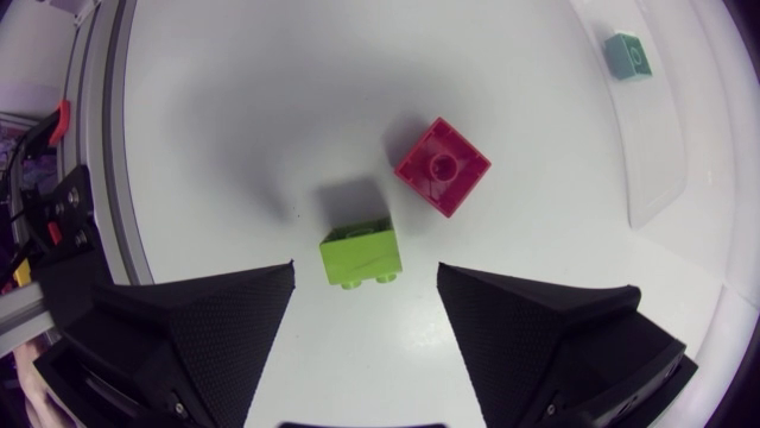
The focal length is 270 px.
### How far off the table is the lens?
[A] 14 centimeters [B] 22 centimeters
A

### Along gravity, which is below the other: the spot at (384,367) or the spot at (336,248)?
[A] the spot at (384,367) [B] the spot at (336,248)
A

